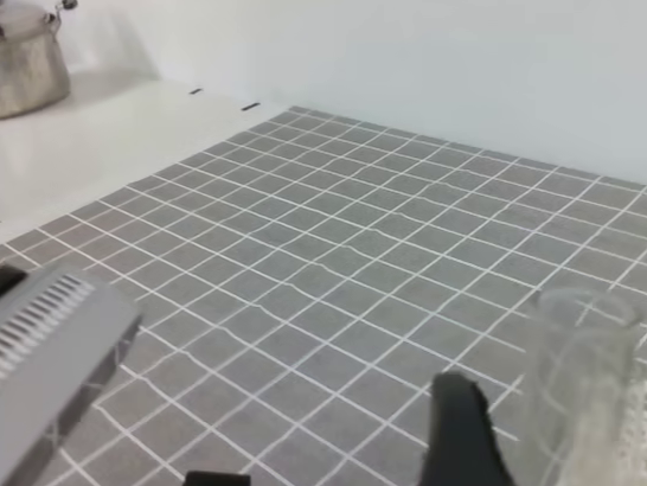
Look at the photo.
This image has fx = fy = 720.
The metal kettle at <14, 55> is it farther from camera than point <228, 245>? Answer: yes
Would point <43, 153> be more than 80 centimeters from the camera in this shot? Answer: yes
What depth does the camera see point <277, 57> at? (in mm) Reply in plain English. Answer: From the viewpoint of this photo, point <277, 57> is 1043 millimeters away.
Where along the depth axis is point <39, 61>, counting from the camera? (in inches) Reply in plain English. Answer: Point <39, 61> appears at a camera distance of 48.3 inches.
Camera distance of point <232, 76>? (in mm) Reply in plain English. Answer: From where the picture was taken, point <232, 76> is about 1140 millimeters away.
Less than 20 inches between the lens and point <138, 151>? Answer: no
